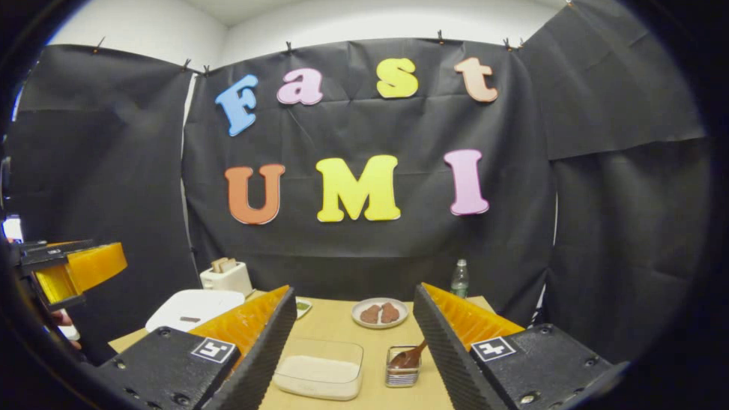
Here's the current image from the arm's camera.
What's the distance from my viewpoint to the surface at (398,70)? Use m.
1.000
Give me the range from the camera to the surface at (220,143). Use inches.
38.8
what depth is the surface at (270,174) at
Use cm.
100.0
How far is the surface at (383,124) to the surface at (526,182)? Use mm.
721
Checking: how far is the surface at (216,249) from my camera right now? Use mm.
1007
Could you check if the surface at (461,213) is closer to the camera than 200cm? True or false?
True
